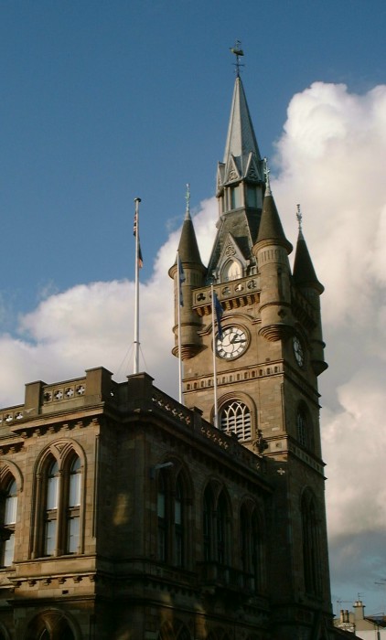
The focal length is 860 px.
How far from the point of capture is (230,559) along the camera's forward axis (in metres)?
40.3

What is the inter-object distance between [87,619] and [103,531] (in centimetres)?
320

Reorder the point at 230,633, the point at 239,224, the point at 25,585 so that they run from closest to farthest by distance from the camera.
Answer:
the point at 25,585 < the point at 230,633 < the point at 239,224

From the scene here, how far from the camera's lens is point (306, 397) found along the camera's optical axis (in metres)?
52.5

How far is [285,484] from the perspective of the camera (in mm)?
46094

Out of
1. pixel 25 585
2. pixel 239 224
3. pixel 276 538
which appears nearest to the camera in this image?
pixel 25 585

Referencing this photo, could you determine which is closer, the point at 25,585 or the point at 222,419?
the point at 25,585

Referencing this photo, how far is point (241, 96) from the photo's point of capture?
216 ft

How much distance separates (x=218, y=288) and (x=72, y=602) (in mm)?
26017

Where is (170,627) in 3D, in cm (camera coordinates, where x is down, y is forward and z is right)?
(1191, 3328, -87)

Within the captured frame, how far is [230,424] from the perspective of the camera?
49438mm

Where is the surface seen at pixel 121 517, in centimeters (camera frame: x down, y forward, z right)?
(754, 3288, -275)

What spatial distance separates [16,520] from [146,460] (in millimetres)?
6145

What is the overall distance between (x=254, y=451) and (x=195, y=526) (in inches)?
437

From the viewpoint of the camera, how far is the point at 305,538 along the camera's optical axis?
48.3m

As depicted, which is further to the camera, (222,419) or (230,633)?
(222,419)

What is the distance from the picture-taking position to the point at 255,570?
43469mm

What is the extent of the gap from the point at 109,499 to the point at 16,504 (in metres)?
5.09

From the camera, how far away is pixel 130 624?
103 feet

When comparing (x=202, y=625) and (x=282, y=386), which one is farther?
(x=282, y=386)

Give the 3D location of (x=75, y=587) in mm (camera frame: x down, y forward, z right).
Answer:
(9651, 31016, -4240)

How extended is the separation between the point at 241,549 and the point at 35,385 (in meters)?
14.0

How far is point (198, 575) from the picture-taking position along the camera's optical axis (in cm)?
3622
